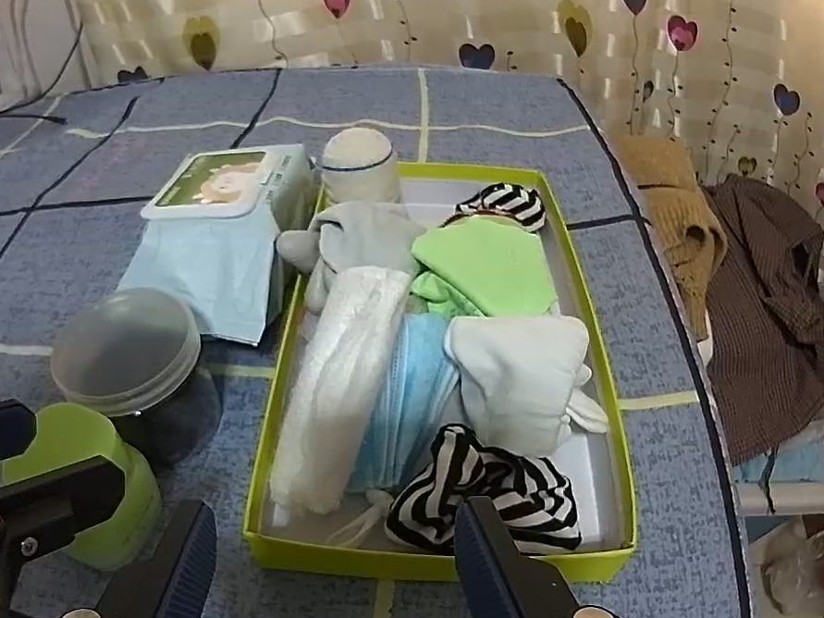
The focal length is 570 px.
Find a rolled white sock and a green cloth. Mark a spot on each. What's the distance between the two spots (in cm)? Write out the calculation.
Rolled white sock: at (359, 166), depth ~ 30.7 cm
Green cloth: at (482, 273), depth ~ 27.5 cm
Offset across the image ~ 8.9 cm
Depth offset = 30.7 - 27.5 = 3.2 cm
Total distance = sqrt(offset across the image**2 + depth offset**2) = sqrt(8.9**2 + 3.2**2) = 9.5 cm
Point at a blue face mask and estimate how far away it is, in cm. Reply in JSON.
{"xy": [417, 384], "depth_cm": 23.4}
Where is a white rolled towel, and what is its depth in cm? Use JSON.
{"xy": [343, 365], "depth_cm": 22.0}
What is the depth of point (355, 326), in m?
0.22
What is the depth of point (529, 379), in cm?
21.1
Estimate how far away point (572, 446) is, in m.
0.25
